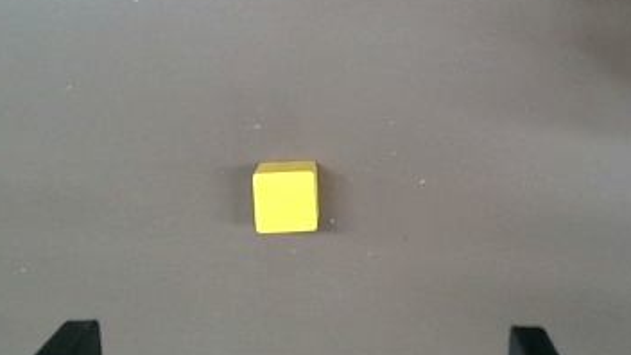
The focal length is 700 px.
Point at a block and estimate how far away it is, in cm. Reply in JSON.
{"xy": [284, 185], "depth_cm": 55.6}
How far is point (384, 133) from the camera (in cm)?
60.5
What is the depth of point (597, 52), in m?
0.599
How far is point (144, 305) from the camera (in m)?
0.619
